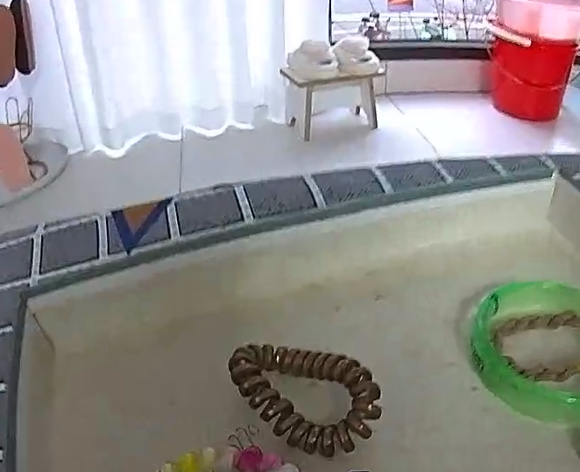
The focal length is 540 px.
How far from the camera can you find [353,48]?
1.59 metres

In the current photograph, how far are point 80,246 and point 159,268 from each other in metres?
0.10

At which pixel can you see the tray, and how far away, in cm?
(40, 364), 22.2 cm

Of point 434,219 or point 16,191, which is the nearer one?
point 434,219

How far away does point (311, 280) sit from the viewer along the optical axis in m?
0.27

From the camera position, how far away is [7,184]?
152.2 cm

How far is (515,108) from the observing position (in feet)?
5.78

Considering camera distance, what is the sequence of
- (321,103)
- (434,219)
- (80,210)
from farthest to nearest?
(321,103) > (80,210) > (434,219)

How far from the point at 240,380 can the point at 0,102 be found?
5.655 feet

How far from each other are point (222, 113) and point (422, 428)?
167.3 centimetres

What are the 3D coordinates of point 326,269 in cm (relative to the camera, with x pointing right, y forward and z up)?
(1.8, 27.3, -1.7)

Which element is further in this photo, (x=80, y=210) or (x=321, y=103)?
(x=321, y=103)

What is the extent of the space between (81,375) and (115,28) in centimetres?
154.0

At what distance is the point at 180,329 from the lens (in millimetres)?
256

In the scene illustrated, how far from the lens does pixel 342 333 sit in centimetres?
24.8

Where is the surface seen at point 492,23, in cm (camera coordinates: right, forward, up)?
(67.2, 168.6, 76.6)

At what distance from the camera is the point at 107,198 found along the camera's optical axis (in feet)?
4.87

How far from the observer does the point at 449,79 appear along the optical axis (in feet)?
6.31
